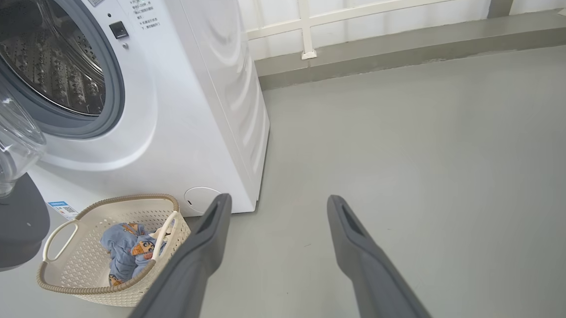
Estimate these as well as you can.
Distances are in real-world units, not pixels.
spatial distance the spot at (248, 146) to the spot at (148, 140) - 8.8 inches
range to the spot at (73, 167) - 20.3 inches
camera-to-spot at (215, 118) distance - 16.7 inches
